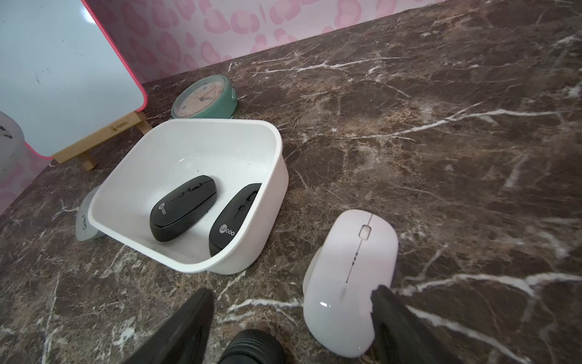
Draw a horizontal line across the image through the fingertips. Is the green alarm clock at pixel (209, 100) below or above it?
Above.
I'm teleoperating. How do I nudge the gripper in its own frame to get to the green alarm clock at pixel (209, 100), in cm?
Left 15.2 cm, up 4.6 cm, forward 34.2 cm.
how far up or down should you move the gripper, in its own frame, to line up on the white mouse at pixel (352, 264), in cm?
Down 3.8 cm.
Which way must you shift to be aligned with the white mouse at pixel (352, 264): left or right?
Right.
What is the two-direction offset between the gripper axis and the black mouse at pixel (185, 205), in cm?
Left 13.3 cm, down 5.2 cm.
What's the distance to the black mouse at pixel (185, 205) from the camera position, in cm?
25.9 cm.
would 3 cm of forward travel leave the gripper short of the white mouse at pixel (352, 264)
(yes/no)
Yes.
